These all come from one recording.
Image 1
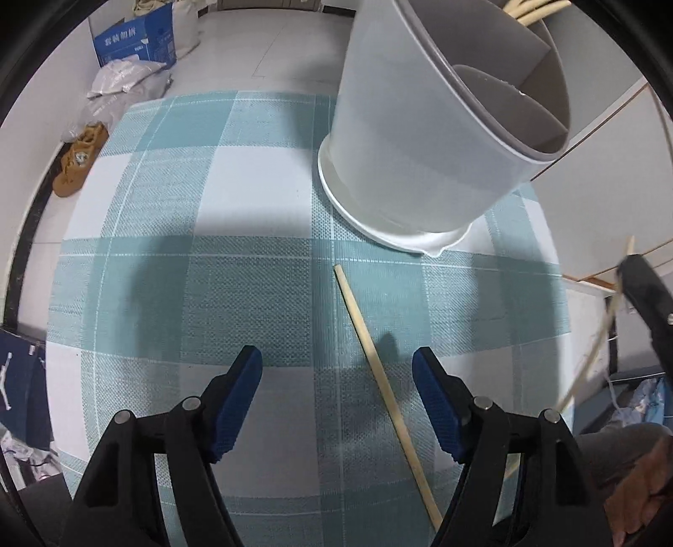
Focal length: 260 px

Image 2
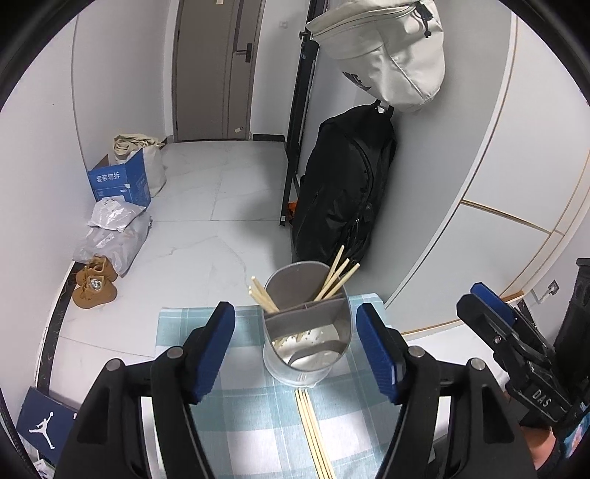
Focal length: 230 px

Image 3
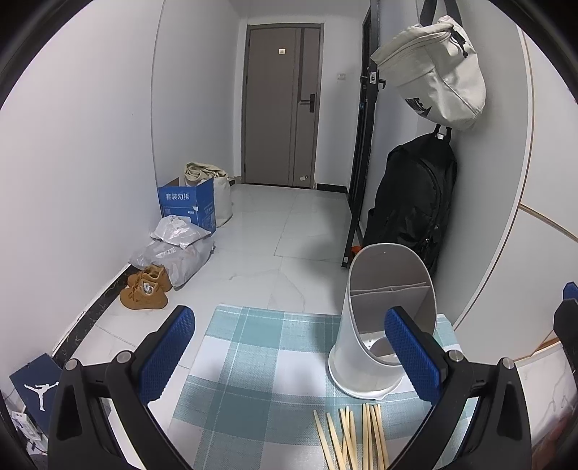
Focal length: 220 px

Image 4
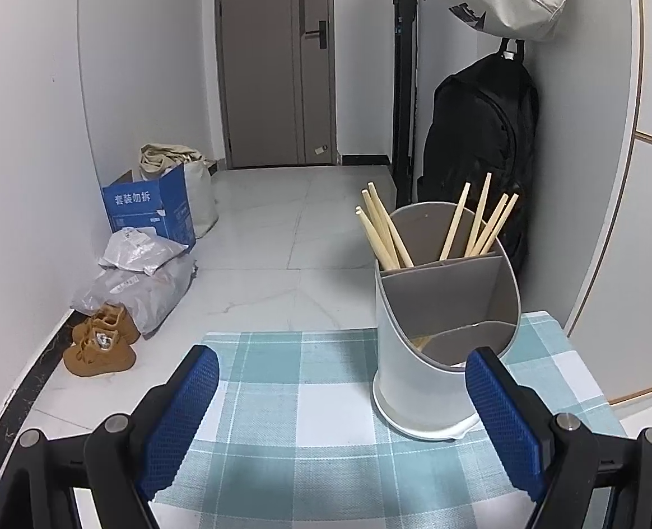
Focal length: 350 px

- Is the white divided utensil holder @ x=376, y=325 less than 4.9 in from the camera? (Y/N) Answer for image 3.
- N
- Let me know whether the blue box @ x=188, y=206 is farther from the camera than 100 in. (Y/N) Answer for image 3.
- N
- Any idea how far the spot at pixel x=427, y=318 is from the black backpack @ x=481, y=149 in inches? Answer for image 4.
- About 11.3 in apart.
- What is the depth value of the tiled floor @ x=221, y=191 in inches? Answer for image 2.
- About 55.7 in.
